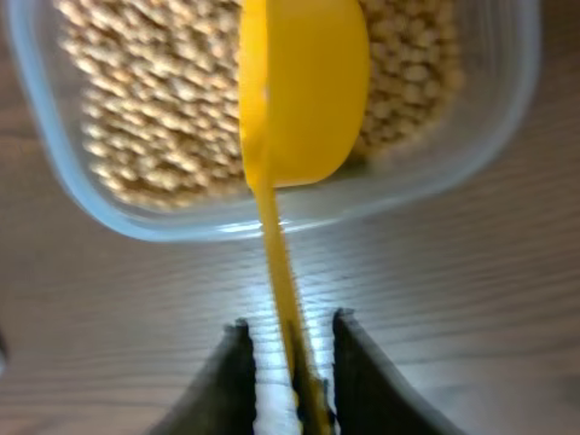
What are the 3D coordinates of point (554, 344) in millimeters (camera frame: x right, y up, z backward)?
(134, -65, -201)

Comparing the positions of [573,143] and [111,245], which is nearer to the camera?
[573,143]

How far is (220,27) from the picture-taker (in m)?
0.15

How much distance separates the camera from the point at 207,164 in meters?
0.15

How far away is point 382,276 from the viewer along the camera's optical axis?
0.680ft

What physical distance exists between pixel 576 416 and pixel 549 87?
0.558ft

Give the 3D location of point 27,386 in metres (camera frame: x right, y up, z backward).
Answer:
(-0.184, -0.118, -0.269)

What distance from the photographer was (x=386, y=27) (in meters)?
0.14

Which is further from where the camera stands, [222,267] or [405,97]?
[222,267]

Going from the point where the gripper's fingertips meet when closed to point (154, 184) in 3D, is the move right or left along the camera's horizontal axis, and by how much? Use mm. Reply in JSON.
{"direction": "left", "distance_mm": 50}

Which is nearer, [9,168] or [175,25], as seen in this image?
[175,25]

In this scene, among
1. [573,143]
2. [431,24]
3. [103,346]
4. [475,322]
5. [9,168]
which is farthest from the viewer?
[103,346]

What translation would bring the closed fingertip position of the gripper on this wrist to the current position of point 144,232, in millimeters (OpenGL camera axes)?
(-50, 29, -45)

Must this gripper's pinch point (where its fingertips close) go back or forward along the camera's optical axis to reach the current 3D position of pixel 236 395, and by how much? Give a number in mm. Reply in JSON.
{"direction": "back", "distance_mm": 24}

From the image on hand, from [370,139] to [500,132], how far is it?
0.05 m

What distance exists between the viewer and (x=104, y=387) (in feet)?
0.84

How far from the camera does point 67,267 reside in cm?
23.8

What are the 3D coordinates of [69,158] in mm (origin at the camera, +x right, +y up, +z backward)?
(-80, 21, -140)

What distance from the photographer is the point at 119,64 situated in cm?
14.5

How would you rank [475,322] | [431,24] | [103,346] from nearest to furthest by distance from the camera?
[431,24], [475,322], [103,346]

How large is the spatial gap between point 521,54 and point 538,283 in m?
0.13

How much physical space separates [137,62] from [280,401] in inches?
7.89

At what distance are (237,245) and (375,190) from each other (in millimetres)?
105

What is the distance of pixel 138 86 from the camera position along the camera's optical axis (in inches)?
5.84

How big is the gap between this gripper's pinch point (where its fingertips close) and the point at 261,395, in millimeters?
162

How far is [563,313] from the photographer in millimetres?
197
